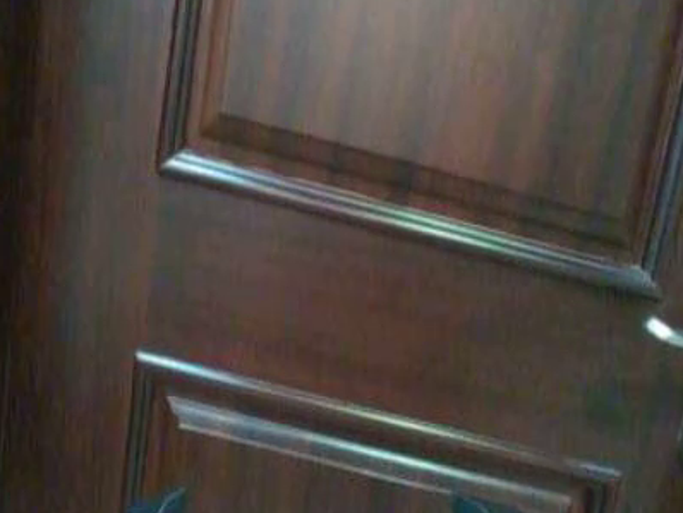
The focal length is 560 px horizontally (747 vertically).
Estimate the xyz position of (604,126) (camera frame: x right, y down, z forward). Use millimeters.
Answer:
(226, -83, 510)

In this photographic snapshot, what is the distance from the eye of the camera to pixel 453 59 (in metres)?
0.497

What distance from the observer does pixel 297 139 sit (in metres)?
0.491

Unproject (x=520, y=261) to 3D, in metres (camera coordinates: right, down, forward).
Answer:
(0.158, 0.004, 0.510)

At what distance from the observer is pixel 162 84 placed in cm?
47.9

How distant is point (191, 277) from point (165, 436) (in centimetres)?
11.5

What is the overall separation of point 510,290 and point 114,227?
355 millimetres

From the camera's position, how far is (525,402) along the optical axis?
0.518 m

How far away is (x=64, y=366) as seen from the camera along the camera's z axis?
1.594 ft

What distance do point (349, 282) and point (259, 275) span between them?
8.0 centimetres

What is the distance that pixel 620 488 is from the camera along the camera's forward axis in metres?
0.531

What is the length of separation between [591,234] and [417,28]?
205mm

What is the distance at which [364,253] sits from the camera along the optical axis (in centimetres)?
49.9

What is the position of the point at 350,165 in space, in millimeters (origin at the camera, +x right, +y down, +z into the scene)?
(7, -59, 495)

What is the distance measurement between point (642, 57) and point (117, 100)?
45.1 centimetres

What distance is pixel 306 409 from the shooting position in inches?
19.84

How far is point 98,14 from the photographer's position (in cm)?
47.1

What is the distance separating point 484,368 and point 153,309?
0.302 metres
